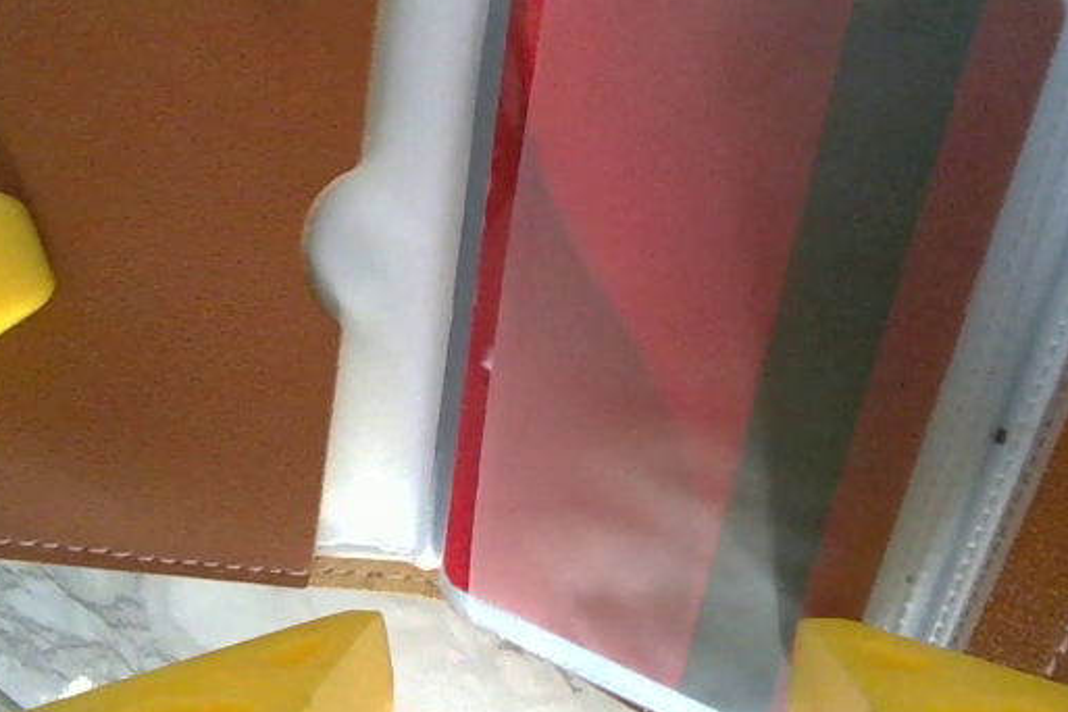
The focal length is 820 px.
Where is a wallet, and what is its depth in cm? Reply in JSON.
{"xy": [650, 269], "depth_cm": 8.8}
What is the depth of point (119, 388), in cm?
11.2
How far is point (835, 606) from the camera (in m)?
0.090
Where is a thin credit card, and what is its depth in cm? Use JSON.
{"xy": [760, 144], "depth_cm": 8.1}
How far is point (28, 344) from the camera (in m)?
0.110
